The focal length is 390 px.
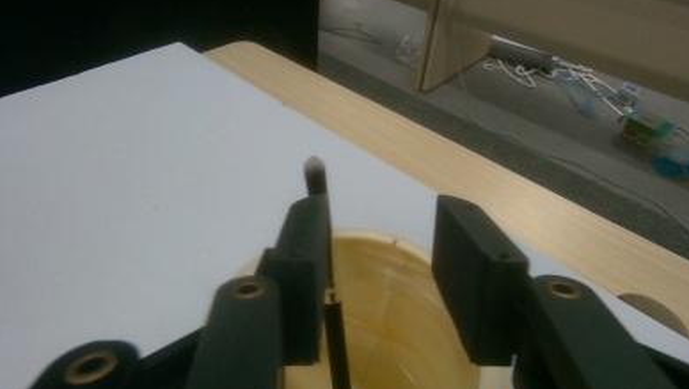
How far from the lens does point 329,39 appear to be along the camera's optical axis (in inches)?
78.71

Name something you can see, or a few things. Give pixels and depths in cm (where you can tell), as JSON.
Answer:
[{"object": "pen", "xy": [315, 176]}, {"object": "cup", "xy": [396, 343], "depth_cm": 18.3}]

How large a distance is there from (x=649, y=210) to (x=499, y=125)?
582 millimetres

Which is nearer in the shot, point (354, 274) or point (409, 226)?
point (354, 274)

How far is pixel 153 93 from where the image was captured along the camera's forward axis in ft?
1.268

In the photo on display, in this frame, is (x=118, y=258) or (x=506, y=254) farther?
(x=118, y=258)

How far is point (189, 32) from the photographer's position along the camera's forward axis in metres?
0.885

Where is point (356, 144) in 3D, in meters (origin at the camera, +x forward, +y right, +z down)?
(0.375, 0.011, -0.048)

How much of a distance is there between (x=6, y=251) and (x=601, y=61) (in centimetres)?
147.1

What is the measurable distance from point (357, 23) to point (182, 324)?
85.14 inches

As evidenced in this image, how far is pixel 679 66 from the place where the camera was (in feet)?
3.545

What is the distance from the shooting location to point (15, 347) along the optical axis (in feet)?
0.668

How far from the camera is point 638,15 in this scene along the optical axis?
1081 mm

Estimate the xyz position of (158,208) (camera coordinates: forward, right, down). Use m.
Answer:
(0.278, -0.135, 0.010)

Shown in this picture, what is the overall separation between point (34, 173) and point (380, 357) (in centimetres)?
29.8

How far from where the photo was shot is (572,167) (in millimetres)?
1398

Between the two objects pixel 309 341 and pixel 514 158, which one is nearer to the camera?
pixel 309 341

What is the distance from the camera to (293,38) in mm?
1156
